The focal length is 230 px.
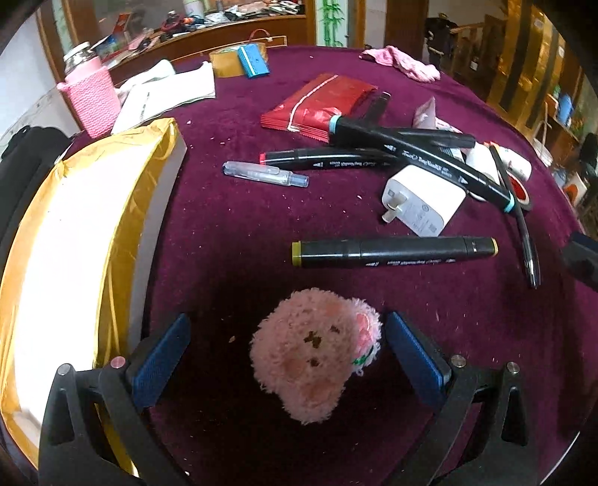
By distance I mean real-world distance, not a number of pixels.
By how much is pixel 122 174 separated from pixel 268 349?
0.634 ft

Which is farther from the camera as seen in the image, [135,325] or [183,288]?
[183,288]

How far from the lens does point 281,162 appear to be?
165 millimetres

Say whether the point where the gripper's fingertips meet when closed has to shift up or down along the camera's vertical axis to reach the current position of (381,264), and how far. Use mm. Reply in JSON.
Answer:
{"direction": "up", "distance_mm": 24}

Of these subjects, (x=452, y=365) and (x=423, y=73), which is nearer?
(x=452, y=365)

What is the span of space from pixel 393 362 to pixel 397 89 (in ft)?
1.211

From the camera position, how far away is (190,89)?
11.10 inches

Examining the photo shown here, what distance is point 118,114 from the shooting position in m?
0.268

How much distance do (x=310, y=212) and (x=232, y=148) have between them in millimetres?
104

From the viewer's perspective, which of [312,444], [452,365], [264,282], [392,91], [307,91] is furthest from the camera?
[392,91]

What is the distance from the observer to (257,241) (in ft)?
0.466

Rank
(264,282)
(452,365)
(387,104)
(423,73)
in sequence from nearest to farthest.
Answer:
(452,365), (264,282), (387,104), (423,73)

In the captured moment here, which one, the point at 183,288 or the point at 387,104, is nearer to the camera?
the point at 183,288

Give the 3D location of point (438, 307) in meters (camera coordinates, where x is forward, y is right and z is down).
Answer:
(0.112, 0.089, 0.036)

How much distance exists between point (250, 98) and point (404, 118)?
0.640 ft

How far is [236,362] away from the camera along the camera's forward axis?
10.6 cm

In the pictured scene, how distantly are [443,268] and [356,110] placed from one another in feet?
0.641

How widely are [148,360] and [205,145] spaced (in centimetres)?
20.0

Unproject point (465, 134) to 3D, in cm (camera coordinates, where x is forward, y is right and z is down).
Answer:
(15.0, 16.7, -10.5)

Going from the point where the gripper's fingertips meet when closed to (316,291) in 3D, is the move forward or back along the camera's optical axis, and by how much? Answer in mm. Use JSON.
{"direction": "back", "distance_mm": 34}

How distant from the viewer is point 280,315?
9.0cm

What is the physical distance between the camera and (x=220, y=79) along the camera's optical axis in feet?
1.047

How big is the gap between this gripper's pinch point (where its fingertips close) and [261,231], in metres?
0.049

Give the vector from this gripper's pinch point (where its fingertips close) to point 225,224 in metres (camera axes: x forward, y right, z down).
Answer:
(0.020, -0.042, -0.049)

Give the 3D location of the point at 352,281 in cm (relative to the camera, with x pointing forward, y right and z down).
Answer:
(12.5, 3.6, 2.0)

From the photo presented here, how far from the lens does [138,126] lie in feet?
0.836

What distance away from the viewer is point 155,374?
0.068 metres
